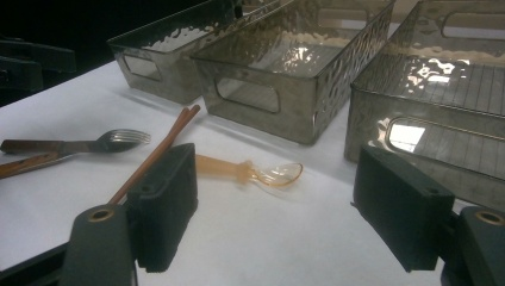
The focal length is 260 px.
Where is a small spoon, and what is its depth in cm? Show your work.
Position in the image: (279, 175)
Opposite edges: (247, 182), (249, 162)
Size in the image = √((249 - 247)² + (182 - 162)²) = 20 px
Physical size ≈ 2.0 cm
Distance = focal length · physical size / size in the image = 260 · 2.0 / 20 = 26.0 cm
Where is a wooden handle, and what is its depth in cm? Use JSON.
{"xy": [14, 168], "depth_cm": 28.4}
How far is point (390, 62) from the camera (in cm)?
28.5
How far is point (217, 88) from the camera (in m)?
0.29
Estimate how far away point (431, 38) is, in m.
0.36
